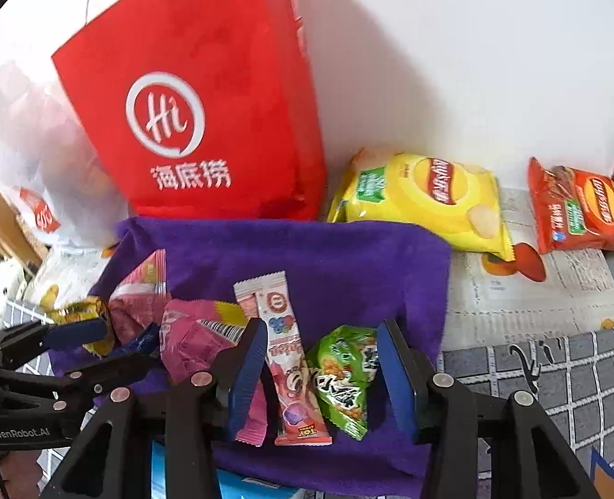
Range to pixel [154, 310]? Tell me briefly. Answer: About 22.1 cm from the camera.
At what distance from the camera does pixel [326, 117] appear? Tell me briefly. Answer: 28.9 cm.
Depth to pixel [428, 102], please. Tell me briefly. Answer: That's 25.2 cm.
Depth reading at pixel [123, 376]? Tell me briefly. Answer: 11.9 cm.
